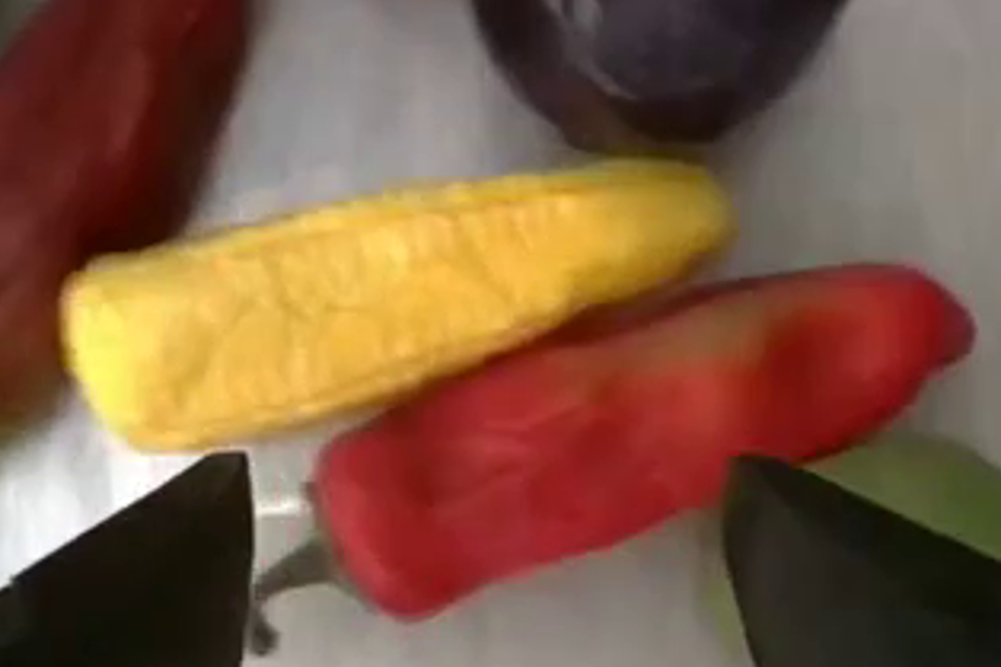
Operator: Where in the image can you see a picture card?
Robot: I can't find the picture card in this picture.
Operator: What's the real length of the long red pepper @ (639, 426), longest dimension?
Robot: 11.0 cm
